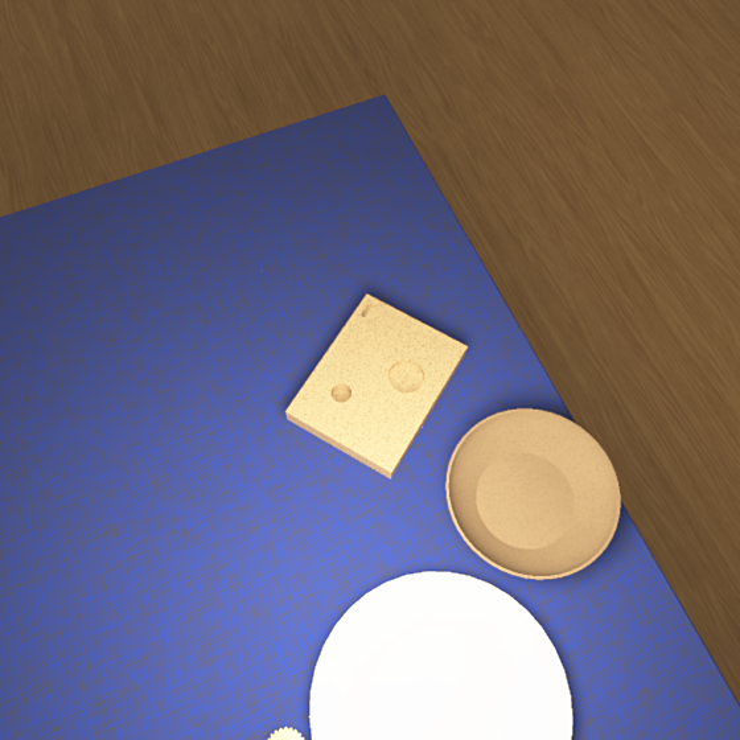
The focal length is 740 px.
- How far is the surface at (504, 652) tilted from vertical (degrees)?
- 69°.
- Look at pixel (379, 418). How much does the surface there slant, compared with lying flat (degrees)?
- 0°.
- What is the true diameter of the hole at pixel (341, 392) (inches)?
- 0.8 inches.
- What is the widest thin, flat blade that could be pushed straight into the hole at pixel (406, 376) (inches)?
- 1.4 inches.
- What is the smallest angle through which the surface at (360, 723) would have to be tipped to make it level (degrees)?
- 21°.
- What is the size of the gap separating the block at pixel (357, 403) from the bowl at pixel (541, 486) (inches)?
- 1.7 inches.
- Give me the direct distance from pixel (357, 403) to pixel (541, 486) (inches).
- 7.3 inches.
